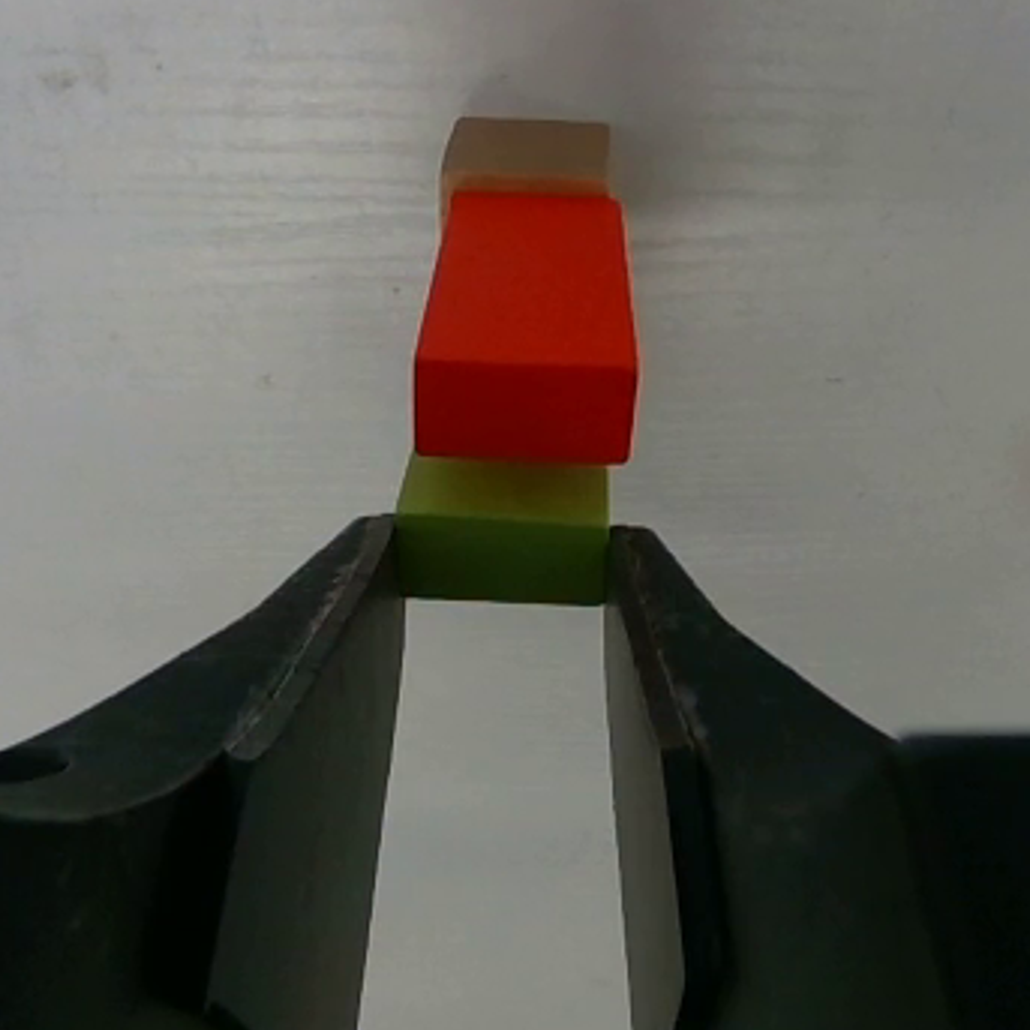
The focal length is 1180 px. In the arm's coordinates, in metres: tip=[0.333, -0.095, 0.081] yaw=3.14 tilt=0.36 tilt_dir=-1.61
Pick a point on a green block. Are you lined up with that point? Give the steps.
Green block: at (502, 527)
Spot straight below the gripper: (506, 548)
Error right in the picture ≈ 0.000 m
Error up in the picture ≈ 0.011 m
Picture right, in the arm's axes = (cos(yaw), sin(yaw)) = (cos(3.14), sin(3.14)) = (-1.000, 0.002)
Picture up, in the arm's axes = (-sin(yaw), cos(yaw)) = (-0.002, -1.000)
Move = error right * picture right + error up * picture up = 0.000 * (-1.000, 0.002) + 0.011 * (-0.002, -1.000) = (0.000, -0.011) m
New position = tip + move = (0.333, -0.095) + (0.000, -0.011) = (0.333, -0.106) m
Distance to move = sqrt(0.000^2 + (-0.011)^2) = 0.011 m
Lined up (within 0.02 m)? 0.011 < 0.02, so yes
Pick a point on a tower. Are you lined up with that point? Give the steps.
Tower: at (527, 325)
Spot straight below the gripper: (506, 548)
Error right in the picture ≈ 0.003 m
Error up in the picture ≈ 0.032 m
Picture right, in the arm's axes = (cos(yaw), sin(yaw)) = (cos(3.14), sin(3.14)) = (-1.000, 0.002)
Picture up, in the arm's axes = (-sin(yaw), cos(yaw)) = (-0.002, -1.000)
Move = error right * picture right + error up * picture up = 0.003 * (-1.000, 0.002) + 0.032 * (-0.002, -1.000) = (-0.003, -0.032) m
New position = tip + move = (0.333, -0.095) + (-0.003, -0.032) = (0.330, -0.127) m
Distance to move = sqrt((-0.003)^2 + (-0.032)^2) = 0.032 m
Lined up (within 0.02 m)? 0.032 >= 0.02, so no
